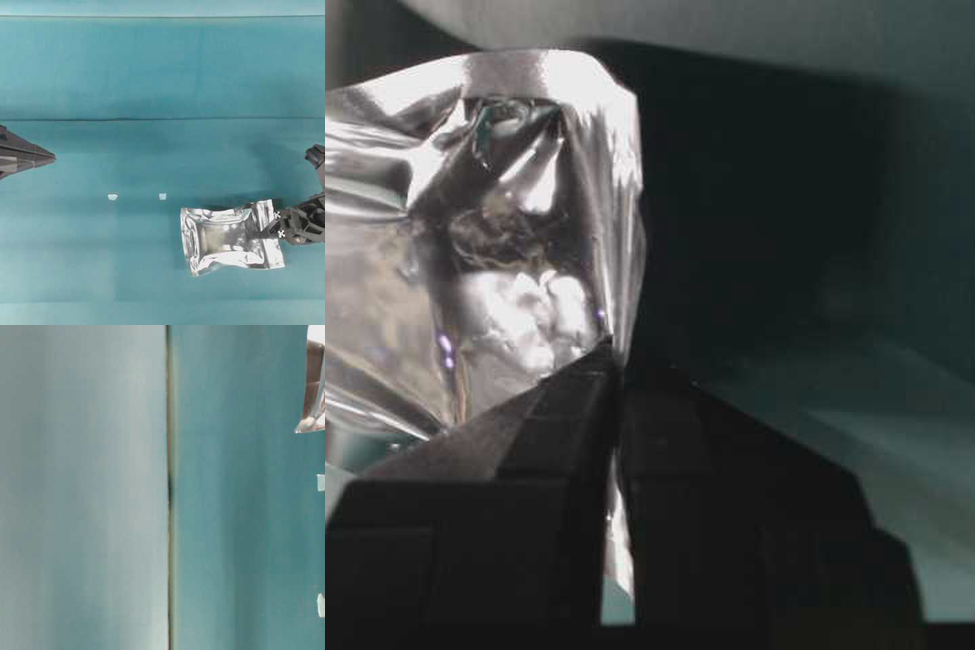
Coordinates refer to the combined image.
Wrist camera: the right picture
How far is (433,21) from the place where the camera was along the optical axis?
0.165m

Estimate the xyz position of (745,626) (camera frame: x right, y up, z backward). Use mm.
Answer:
(8, -27, -77)

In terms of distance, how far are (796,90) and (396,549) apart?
79 mm

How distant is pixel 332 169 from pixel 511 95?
0.060 meters

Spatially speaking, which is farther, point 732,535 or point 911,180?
point 911,180

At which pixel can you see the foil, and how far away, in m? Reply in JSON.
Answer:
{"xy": [417, 230], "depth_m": 0.177}

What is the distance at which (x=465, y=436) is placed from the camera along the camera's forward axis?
0.340ft

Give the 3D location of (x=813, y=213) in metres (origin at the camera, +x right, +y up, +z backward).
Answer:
(0.023, 0.016, -0.127)

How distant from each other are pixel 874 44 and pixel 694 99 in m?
0.031

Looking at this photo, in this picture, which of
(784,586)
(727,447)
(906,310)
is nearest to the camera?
(784,586)

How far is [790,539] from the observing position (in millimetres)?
79

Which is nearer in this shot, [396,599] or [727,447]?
[396,599]

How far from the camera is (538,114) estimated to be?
146 millimetres

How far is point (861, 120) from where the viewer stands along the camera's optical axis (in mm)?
116

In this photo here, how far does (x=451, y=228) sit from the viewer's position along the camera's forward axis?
0.171 m

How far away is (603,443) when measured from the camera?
12.4 cm

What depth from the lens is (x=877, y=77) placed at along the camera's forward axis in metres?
0.112

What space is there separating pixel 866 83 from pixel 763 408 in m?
0.059
